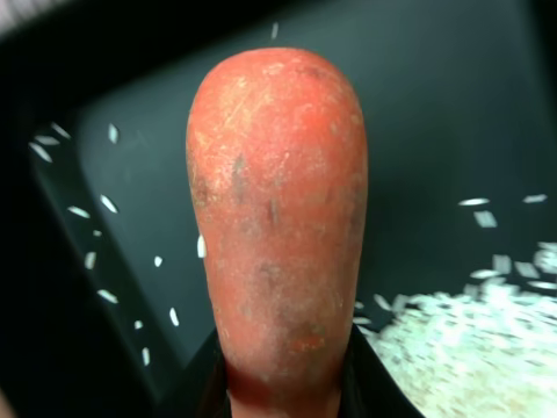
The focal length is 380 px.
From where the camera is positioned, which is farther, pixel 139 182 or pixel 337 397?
pixel 139 182

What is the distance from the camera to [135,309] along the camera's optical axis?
138 millimetres

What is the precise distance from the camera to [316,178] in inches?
2.33

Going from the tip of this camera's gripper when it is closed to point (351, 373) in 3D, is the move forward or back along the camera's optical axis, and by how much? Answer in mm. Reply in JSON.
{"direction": "back", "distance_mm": 27}

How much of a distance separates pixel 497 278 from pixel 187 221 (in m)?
0.11

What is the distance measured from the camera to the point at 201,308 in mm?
136

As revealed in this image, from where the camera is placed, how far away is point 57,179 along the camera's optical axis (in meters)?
0.13

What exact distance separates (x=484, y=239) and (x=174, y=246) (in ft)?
0.34

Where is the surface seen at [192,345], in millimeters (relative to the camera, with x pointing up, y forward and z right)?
(-50, 138, -32)

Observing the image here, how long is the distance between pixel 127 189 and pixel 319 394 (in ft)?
0.30

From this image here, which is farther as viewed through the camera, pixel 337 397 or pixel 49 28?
pixel 49 28

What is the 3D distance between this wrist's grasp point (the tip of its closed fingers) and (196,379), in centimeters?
3.4

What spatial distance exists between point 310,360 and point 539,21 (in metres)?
0.12

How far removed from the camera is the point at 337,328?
7.1cm

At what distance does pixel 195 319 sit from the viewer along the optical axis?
0.448 feet

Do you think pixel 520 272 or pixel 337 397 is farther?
pixel 520 272

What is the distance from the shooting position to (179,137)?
0.411 feet

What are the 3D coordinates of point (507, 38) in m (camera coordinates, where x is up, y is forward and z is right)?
(0.052, 0.112, 0.070)

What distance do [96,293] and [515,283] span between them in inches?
5.80

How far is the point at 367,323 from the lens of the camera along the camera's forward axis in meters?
0.13

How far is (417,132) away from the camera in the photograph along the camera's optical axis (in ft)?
0.39

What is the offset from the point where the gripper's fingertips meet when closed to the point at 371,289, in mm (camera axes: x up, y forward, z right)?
(6, 34, 31)

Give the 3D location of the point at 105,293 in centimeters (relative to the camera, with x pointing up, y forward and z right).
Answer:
(-3.1, 13.8, -6.3)

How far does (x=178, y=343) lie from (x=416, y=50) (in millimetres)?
128

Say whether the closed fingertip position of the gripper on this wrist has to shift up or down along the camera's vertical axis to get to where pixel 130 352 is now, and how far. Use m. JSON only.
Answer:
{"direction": "down", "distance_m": 0.020}
